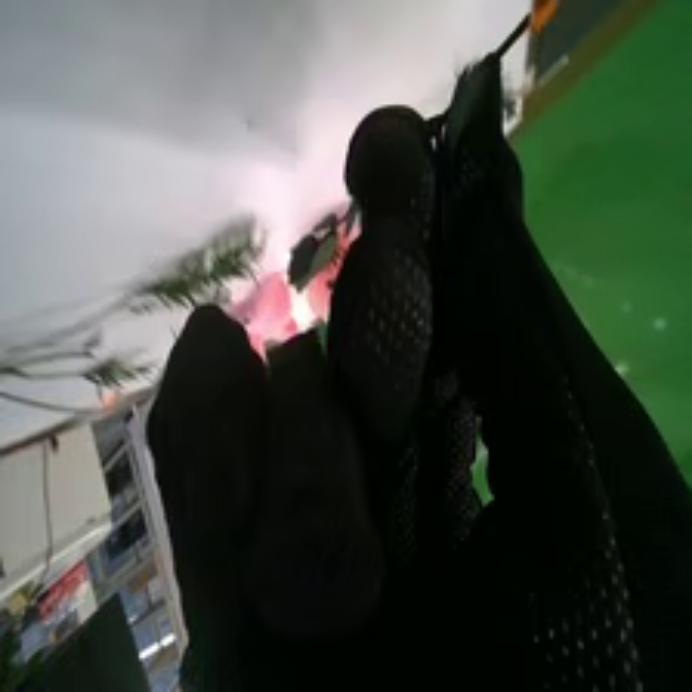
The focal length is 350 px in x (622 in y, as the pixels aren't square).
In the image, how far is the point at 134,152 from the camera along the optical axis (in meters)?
0.107

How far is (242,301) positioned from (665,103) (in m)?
0.497

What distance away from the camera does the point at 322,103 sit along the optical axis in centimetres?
14.8

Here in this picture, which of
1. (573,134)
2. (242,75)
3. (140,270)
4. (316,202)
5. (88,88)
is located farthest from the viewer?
(573,134)

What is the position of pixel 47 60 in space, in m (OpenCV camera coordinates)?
(-0.066, -0.035, 0.075)

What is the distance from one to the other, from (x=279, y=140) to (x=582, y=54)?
0.352 meters

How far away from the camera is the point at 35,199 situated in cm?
9.8

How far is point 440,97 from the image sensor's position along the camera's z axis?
21.6 centimetres

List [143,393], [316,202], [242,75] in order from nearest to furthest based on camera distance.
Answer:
1. [242,75]
2. [316,202]
3. [143,393]

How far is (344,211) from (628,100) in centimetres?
39.8

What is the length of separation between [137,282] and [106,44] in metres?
0.092

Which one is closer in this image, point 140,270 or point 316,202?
point 140,270

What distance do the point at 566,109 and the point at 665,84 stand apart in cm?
9.7

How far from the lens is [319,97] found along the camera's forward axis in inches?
5.67

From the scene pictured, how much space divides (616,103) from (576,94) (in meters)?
0.044

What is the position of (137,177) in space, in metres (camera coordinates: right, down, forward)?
(-0.070, -0.031, 0.115)

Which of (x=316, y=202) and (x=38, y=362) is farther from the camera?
(x=316, y=202)

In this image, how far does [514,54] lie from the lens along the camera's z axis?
236 millimetres

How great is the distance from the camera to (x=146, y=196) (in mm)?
124

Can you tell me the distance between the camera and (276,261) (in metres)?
0.252

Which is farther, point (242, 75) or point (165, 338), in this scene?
point (165, 338)

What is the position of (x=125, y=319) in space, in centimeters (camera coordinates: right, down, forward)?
(-11.4, -0.7, 17.7)

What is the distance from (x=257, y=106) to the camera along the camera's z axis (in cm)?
12.5
